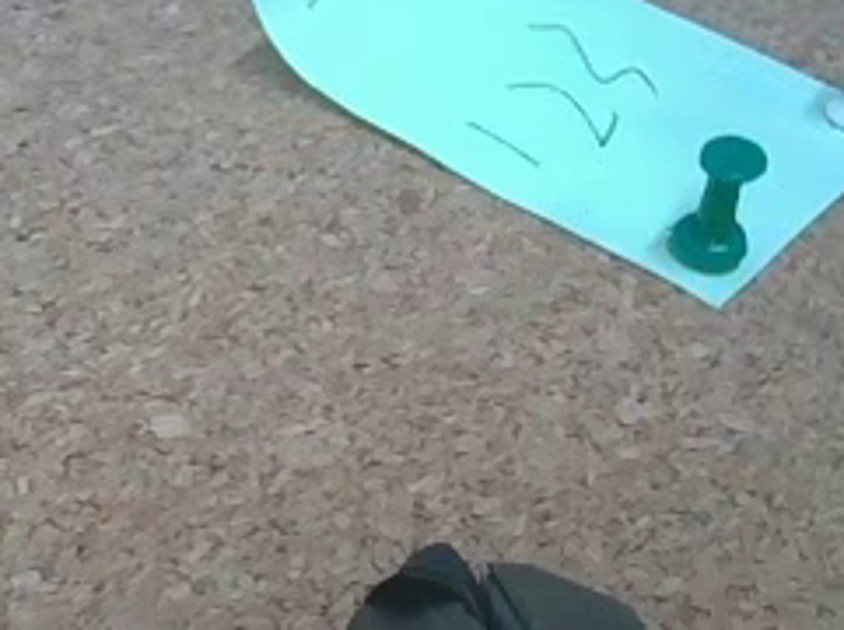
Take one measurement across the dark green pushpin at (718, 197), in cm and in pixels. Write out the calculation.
Physical size ≈ 1.4 cm
Opposite edges: (701, 271), (732, 138)
Size in pixels = √((732 - 701)² + (271 - 138)²) = 137 px
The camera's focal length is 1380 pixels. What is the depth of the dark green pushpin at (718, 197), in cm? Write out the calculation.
Depth = focal length × physical size / size in pixels = 1380 × 1.4 / 137 = 14.1 cm
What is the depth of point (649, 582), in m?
0.118
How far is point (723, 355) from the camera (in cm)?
13.9
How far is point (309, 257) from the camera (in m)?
0.147
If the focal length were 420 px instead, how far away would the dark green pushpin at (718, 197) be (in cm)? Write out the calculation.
Depth = focal length × physical size / size in pixels = 420 × 1.4 / 137 = 4.3 cm
